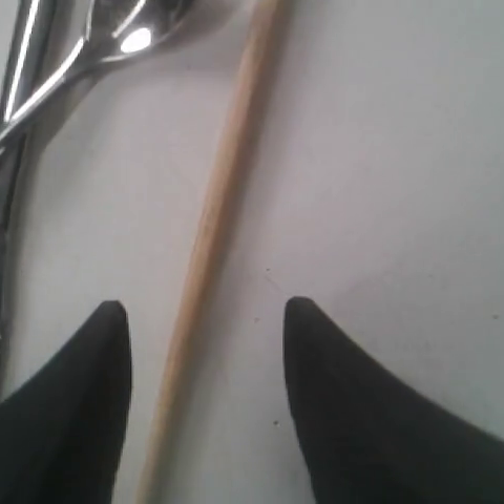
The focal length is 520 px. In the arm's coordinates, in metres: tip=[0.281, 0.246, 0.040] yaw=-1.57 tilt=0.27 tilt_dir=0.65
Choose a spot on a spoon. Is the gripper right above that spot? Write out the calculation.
Spoon: at (124, 28)
Spot straight below the gripper: (213, 317)
Offset right in the image: about -0.029 m
Offset up in the image: about 0.085 m
Image right, in the arm's axes = (cos(yaw), sin(yaw)) = (cos(-1.57), sin(-1.57)) = (0.001, -1.000)
Image up, in the arm's axes = (-sin(yaw), cos(yaw)) = (1.000, 0.001)
Move = offset right * image right + offset up * image up = -0.029 * (0.001, -1.000) + 0.085 * (1.000, 0.001) = (0.085, 0.029) m
New position = tip + move = (0.281, 0.246) + (0.085, 0.029) = (0.366, 0.275) m
Length of the move = sqrt(0.085^2 + 0.029^2) = 0.090 m
Lined up (within 0.02 m)? 0.090 >= 0.02, so no
